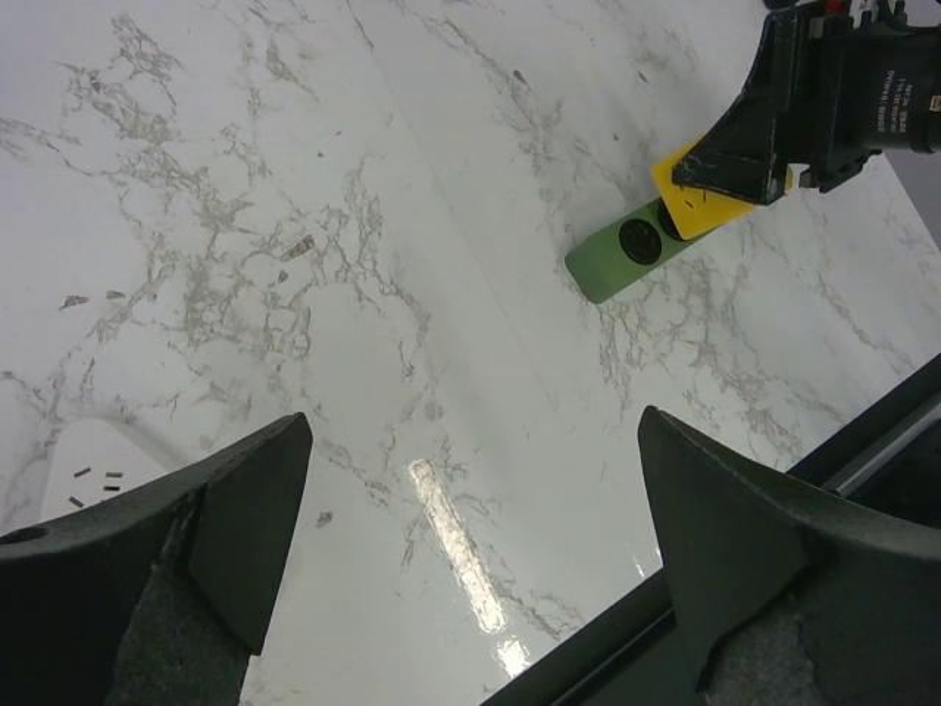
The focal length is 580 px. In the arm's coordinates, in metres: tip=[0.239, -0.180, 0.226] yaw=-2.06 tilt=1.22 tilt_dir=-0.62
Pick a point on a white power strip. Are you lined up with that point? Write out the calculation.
White power strip: at (103, 459)
Spot straight below the gripper: (356, 494)
Gap right in the picture: about -0.126 m
Gap up in the picture: about 0.009 m
Picture right, in the arm's axes = (cos(yaw), sin(yaw)) = (cos(-2.06), sin(-2.06)) = (-0.470, -0.883)
Picture up, in the arm's axes = (-sin(yaw), cos(yaw)) = (0.883, -0.470)
Move = gap right * picture right + gap up * picture up = -0.126 * (-0.470, -0.883) + 0.009 * (0.883, -0.470) = (0.067, 0.107) m
New position = tip + move = (0.239, -0.180) + (0.067, 0.107) = (0.306, -0.073) m
Length of the move = sqrt(0.067^2 + 0.107^2) = 0.126 m
Lined up (within 0.02 m)? 0.126 >= 0.02, so no
